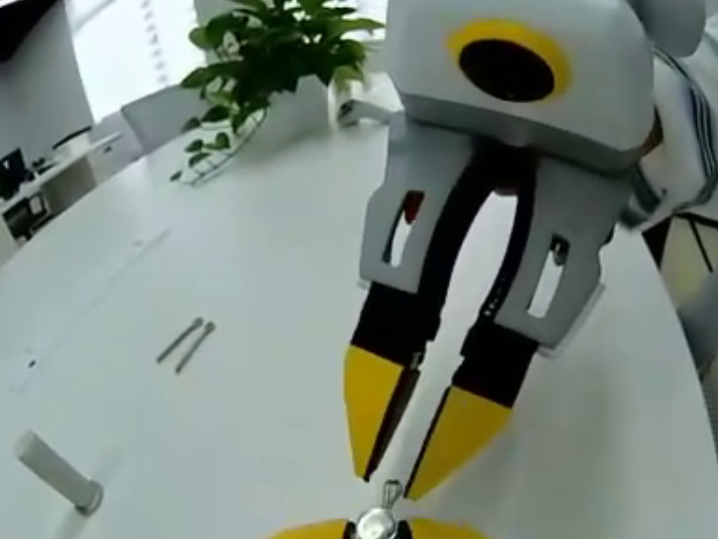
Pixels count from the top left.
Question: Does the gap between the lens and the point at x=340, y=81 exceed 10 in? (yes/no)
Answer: Yes.

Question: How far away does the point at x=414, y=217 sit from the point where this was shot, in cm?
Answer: 13.5 cm.

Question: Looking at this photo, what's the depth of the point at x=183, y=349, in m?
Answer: 0.282 m.

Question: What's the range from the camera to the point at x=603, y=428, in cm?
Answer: 17.6 cm.

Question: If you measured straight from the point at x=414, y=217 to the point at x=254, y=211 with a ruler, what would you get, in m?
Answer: 0.382 m.

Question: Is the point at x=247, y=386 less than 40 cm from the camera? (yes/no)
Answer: Yes.

